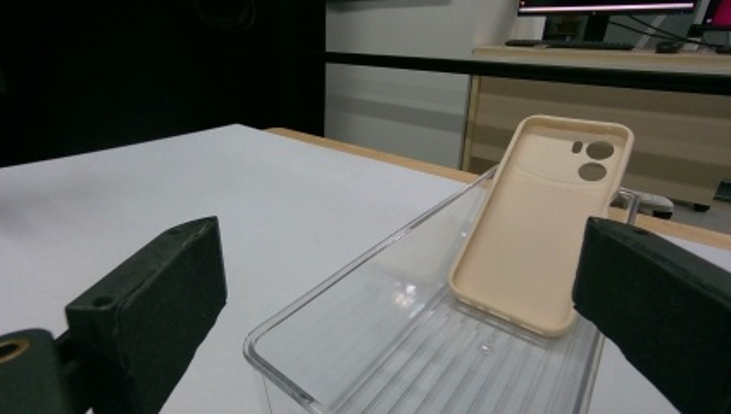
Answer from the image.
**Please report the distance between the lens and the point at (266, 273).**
About 28 centimeters

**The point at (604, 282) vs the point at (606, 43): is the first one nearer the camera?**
Yes

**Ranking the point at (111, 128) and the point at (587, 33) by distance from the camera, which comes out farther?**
The point at (587, 33)

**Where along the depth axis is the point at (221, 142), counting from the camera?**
About 61 centimeters

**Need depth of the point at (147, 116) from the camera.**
About 132 centimeters

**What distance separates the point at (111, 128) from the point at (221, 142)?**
About 88 centimeters

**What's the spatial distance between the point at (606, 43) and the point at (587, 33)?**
About 26 centimeters

